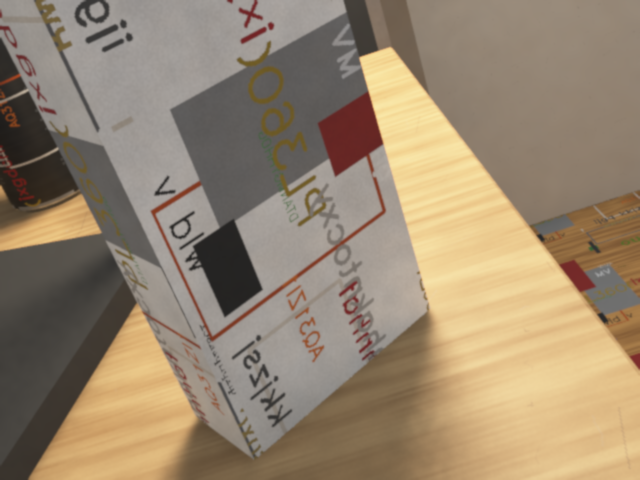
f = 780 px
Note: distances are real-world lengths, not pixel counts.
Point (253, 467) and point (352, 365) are 5 cm apart.
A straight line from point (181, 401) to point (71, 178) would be 27 cm long.
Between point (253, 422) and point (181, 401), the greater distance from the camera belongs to point (181, 401).
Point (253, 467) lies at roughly 27 cm from the camera.
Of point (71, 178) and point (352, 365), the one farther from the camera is point (71, 178).
